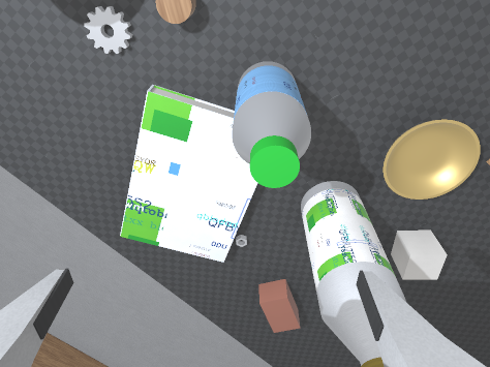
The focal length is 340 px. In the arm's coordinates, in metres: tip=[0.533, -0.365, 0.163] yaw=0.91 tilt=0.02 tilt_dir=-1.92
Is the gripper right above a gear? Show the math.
Gear: pixel (114, 23)
Going straight down, the gripper lands at: (239, 79)
Error right in the picture ≈ -0.106 m
Error up in the picture ≈ 0.050 m
Picture right, in the arm's axes = (cos(yaw), sin(yaw)) = (cos(0.91), sin(0.91)) = (0.614, 0.790)
Picture up, in the arm's axes = (-sin(yaw), cos(yaw)) = (-0.790, 0.614)
Move = error right × picture right + error up × picture up = -0.106 × (0.614, 0.790) + 0.050 × (-0.790, 0.614) = (-0.105, -0.053) m
Target = tip + move = (0.533, -0.365) + (-0.105, -0.053) = (0.428, -0.418) m
Length of the move = √((-0.105)² + (-0.053)²) = 0.118 m
Lined up (within 0.02 m)? 0.118 ≥ 0.02, so no
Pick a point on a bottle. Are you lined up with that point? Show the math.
Bottle: pixel (270, 124)
Going straight down, the gripper lands at: (239, 79)
Error right in the picture ≈ 0.024 m
Error up in the picture ≈ 0.008 m (measured parallel to the ground, though from here the point appears below the landing spot)
Picture right, in the arm's axes = (cos(yaw), sin(yaw)) = (cos(0.91), sin(0.91)) = (0.614, 0.790)
Picture up, in the arm's axes = (-sin(yaw), cos(yaw)) = (-0.790, 0.614)
Move = error right × picture right + error up × picture up = 0.024 × (0.614, 0.790) + 0.008 × (-0.790, 0.614) = (0.008, 0.024) m
Target = tip + move = (0.533, -0.365) + (0.008, 0.024) = (0.541, -0.341) m
Length of the move = √(0.008² + 0.024²) = 0.025 m
Lined up (within 0.02 m)? 0.025 ≥ 0.02, so no
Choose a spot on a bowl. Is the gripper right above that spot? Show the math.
Bowl: pixel (431, 159)
Going straight down, the gripper lands at: (239, 79)
Error right in the picture ≈ 0.202 m
Error up in the picture ≈ -0.079 m
Picture right, in the arm's axes = (cos(yaw), sin(yaw)) = (cos(0.91), sin(0.91)) = (0.614, 0.790)
Picture up, in the arm's axes = (-sin(yaw), cos(yaw)) = (-0.790, 0.614)
Move = error right × picture right + error up × picture up = 0.202 × (0.614, 0.790) + (-0.079) × (-0.790, 0.614) = (0.186, 0.111) m
Target = tip + move = (0.533, -0.365) + (0.186, 0.111) = (0.719, -0.254) m
Length of the move = √(0.186² + 0.111²) = 0.217 m
Lined up (within 0.02 m)? 0.217 ≥ 0.02, so no
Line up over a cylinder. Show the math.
Cylinder: pixel (176, 2)
Going straight down, the gripper lands at: (239, 79)
Error right in the picture ≈ -0.048 m
Error up in the picture ≈ 0.068 m
Picture right, in the arm's axes = (cos(yaw), sin(yaw)) = (cos(0.91), sin(0.91)) = (0.614, 0.790)
Picture up, in the arm's axes = (-sin(yaw), cos(yaw)) = (-0.790, 0.614)
Move = error right × picture right + error up × picture up = -0.048 × (0.614, 0.790) + 0.068 × (-0.790, 0.614) = (-0.083, 0.004) m
Target = tip + move = (0.533, -0.365) + (-0.083, 0.004) = (0.450, -0.361) m
Length of the move = √((-0.083)² + 0.004²) = 0.083 m
Lined up before the move (within 0.02 m)? 0.083 ≥ 0.02, so no
